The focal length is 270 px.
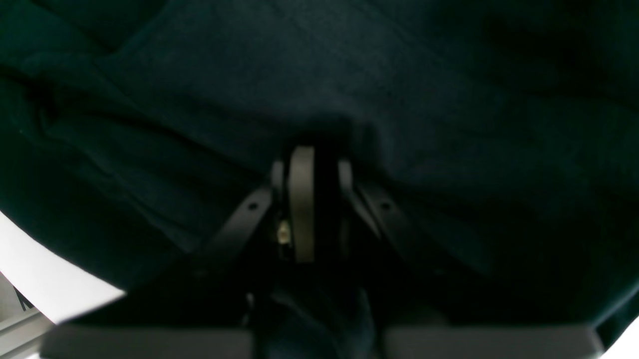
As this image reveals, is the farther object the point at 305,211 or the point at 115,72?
the point at 115,72

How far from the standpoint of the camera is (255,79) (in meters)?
0.12

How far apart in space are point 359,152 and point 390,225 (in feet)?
0.16

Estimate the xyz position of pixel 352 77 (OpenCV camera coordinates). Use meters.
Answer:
(0.013, -0.042, 0.112)

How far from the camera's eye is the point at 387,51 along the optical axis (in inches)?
4.22

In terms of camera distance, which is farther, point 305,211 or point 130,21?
point 130,21

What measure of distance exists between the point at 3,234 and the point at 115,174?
164 mm

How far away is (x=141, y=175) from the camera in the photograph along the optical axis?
0.463 ft

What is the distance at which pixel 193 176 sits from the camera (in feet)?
0.45

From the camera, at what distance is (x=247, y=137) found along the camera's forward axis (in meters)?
0.12

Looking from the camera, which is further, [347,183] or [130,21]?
[130,21]

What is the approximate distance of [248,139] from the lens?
12.5 cm

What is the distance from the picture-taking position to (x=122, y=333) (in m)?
0.04

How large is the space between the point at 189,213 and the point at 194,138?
0.123 feet

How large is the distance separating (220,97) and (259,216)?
73 mm

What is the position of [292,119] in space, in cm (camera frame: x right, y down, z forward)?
(-1.2, -2.7, 12.1)

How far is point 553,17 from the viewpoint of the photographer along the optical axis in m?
0.09

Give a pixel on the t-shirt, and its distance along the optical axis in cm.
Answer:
[399, 74], 10.8 cm
